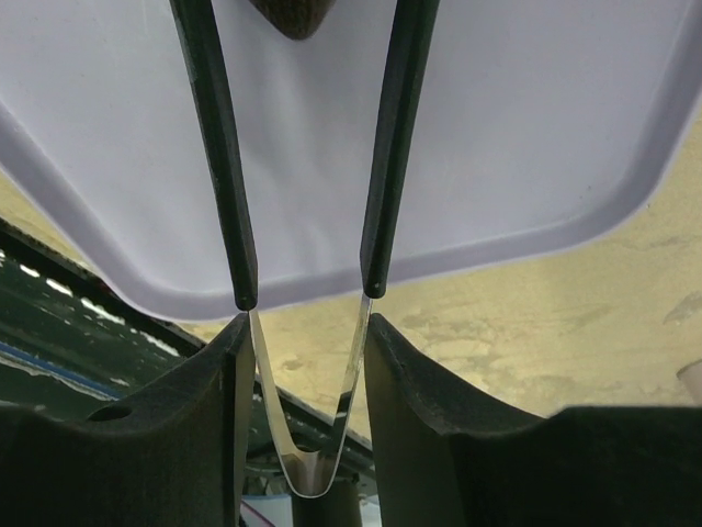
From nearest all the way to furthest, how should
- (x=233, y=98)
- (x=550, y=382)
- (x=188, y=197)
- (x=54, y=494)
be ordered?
1. (x=54, y=494)
2. (x=233, y=98)
3. (x=188, y=197)
4. (x=550, y=382)

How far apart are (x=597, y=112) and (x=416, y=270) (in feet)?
0.298

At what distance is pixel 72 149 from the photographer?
151 mm

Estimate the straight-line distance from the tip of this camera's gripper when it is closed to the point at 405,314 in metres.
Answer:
0.124

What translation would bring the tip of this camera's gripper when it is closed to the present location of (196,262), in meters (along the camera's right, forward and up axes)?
(-0.054, 0.054, 0.018)

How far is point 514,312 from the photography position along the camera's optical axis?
27.7cm

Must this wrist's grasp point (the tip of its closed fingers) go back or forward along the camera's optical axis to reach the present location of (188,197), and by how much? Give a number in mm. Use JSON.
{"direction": "forward", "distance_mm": 25}

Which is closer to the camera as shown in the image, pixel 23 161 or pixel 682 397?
pixel 23 161

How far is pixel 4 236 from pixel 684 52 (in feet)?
0.818

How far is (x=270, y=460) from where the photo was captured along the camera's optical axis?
0.408 m

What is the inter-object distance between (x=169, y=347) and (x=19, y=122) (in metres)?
0.146

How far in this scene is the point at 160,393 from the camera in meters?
0.081

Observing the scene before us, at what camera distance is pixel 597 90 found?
16.4cm

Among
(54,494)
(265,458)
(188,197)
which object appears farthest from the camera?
(265,458)

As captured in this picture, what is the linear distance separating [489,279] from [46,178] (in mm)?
201

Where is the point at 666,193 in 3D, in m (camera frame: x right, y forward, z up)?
(0.136, 0.215, 0.030)

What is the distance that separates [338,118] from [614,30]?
0.086 meters

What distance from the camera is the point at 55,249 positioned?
0.190 metres

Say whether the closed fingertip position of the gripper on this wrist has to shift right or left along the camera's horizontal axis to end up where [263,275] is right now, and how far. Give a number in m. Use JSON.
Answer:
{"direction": "left", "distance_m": 0.027}

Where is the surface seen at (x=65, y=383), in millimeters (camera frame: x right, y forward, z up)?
(-163, 257, -68)

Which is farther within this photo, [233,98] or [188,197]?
[188,197]

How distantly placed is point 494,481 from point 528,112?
0.480 ft

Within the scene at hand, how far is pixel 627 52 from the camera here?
0.154 m

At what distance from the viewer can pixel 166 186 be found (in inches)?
6.65

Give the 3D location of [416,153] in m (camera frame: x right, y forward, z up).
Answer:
(0.023, 0.173, 0.039)

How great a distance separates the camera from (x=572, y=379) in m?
0.365

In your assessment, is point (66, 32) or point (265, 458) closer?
point (66, 32)
